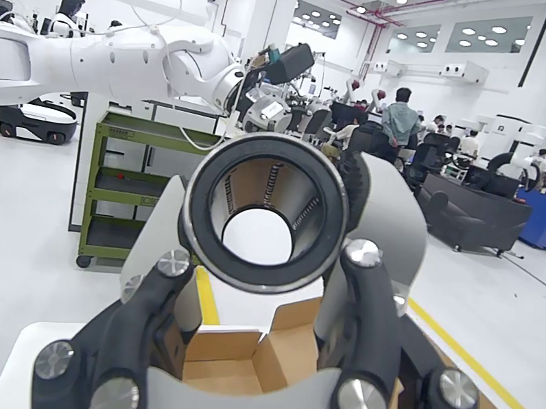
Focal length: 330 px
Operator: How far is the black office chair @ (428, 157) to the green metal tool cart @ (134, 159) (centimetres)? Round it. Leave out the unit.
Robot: 334
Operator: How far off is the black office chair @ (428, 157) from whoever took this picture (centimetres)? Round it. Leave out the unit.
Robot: 377
